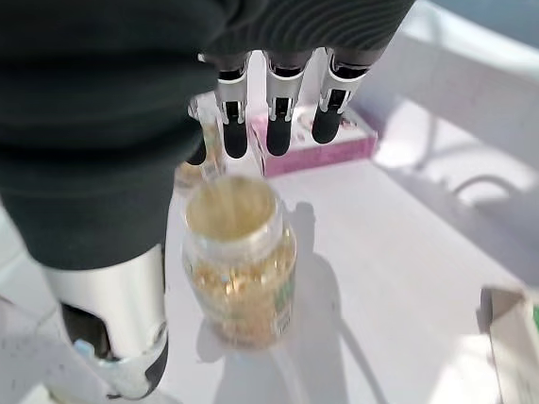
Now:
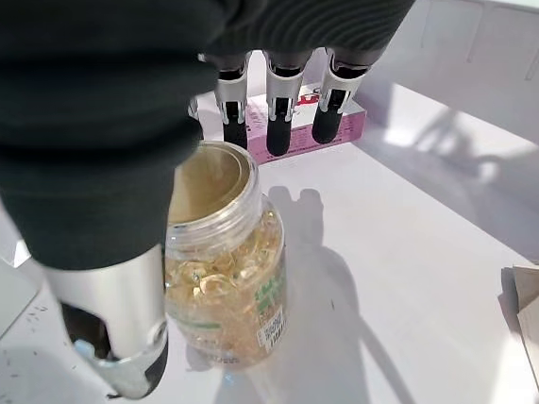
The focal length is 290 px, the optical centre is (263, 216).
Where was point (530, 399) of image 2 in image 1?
[491, 400]
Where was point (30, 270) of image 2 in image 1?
hidden
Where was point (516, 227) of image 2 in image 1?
[499, 250]
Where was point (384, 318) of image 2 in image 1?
[374, 322]
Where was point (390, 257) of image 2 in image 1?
[384, 268]
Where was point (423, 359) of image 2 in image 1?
[404, 359]
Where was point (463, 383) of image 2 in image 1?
[436, 381]
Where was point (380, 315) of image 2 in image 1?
[371, 319]
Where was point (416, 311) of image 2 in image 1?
[402, 317]
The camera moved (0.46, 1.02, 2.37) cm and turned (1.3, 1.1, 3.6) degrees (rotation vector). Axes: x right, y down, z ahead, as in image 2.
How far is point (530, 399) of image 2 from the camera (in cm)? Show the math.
In image 1: (491, 400)
Lens distortion: small
Corrected for the turn = (491, 400) rotated by (-1.3, -1.1, -3.6) degrees = (496, 392)
Shift in x = 496 − 530 = -34 px
Pixels from centre = 496 − 263 = 233 px
Depth = (focal length × move right − pixels from centre × move ahead) ÷ shift = (290 × 0.46 − 233 × 2.37) ÷ (-34) = (133.4 − 552.21) ÷ (-34) = -418.81 ÷ (-34) = 12.3 cm
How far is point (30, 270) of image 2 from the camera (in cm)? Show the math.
In image 1: hidden, so can't triangulate
Depth ≈ 19.9 cm
